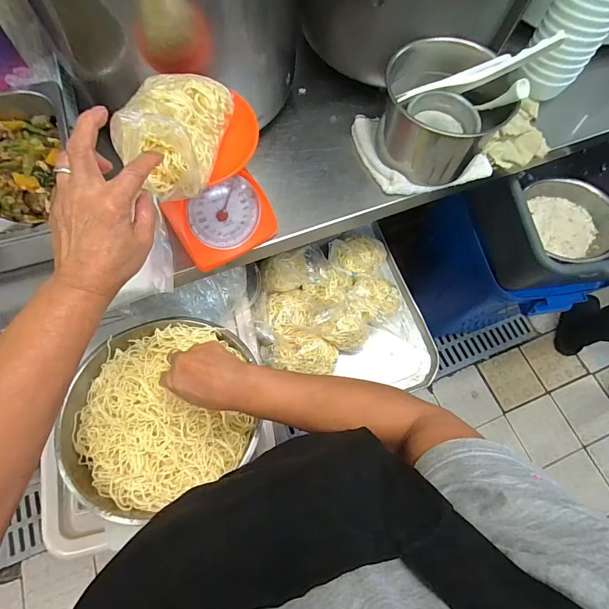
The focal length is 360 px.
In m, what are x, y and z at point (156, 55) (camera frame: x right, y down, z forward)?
(-0.191, -0.322, 0.464)

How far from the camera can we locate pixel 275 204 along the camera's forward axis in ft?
2.003

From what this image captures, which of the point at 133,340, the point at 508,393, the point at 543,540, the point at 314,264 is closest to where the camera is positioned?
the point at 543,540

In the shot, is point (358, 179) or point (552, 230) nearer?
point (358, 179)

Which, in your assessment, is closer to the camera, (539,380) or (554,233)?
(554,233)

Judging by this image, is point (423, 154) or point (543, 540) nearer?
point (543, 540)

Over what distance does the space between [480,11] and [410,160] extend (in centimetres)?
26.1

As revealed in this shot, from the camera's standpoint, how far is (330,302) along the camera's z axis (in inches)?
28.27

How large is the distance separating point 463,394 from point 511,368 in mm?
218

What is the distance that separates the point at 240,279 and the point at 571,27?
70.7 cm

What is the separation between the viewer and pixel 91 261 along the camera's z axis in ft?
0.991

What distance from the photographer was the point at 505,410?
4.316ft

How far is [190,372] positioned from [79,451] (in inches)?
9.96

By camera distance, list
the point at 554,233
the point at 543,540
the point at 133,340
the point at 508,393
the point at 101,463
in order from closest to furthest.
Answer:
the point at 543,540
the point at 101,463
the point at 133,340
the point at 554,233
the point at 508,393

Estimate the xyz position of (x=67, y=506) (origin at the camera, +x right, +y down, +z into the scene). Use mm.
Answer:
(-382, 327, 580)

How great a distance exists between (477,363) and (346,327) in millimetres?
936

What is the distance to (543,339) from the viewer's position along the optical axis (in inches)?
56.36

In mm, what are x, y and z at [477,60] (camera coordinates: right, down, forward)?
(259, -366, 537)

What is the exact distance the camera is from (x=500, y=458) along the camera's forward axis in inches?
10.64

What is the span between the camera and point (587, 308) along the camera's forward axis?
136.4 cm

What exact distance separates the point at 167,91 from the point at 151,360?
358mm

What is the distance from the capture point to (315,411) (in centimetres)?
36.6

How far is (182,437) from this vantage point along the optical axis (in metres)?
0.505
